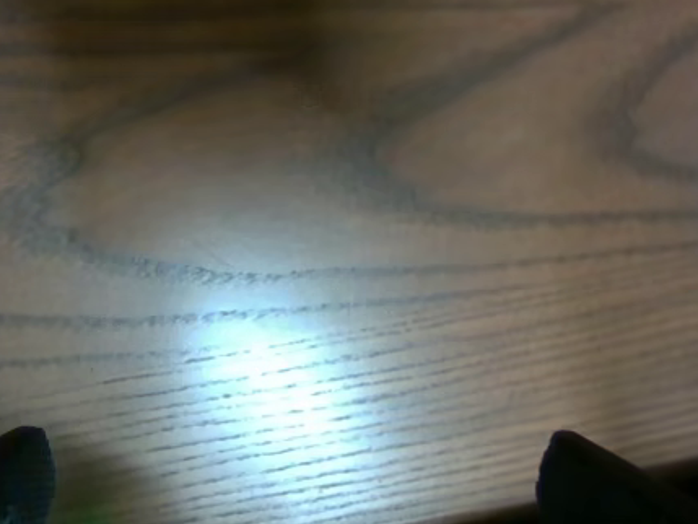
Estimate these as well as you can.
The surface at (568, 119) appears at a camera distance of 20 cm.
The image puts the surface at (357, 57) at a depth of 17 cm.
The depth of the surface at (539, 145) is 20 cm.
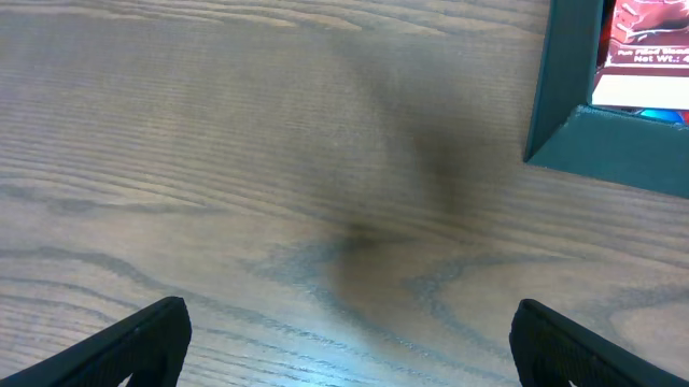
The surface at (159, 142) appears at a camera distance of 30 cm.
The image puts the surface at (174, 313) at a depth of 9 cm.
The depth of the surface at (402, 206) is 26 cm.
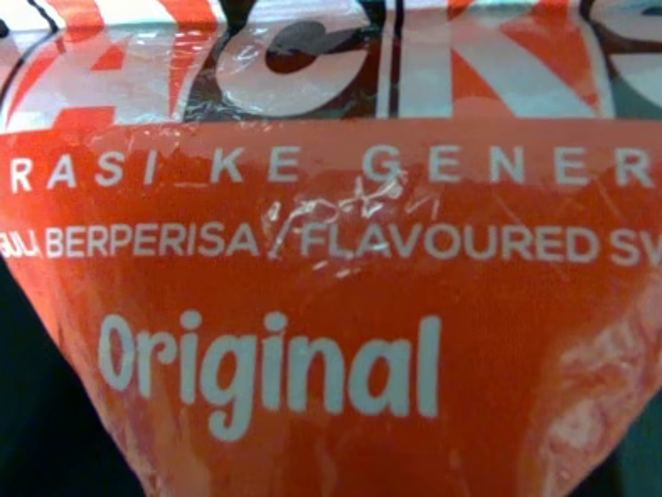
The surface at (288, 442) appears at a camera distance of 6 cm.
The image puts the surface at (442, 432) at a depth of 6 cm.
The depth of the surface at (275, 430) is 6 cm.
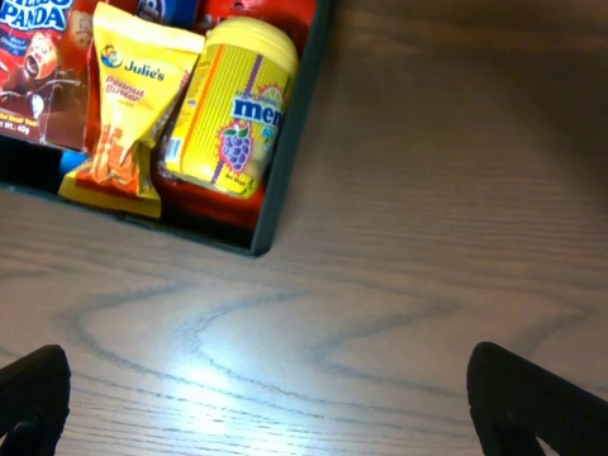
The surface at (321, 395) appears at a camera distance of 30 cm.
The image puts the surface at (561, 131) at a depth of 30 cm.
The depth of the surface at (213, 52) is 22 cm.
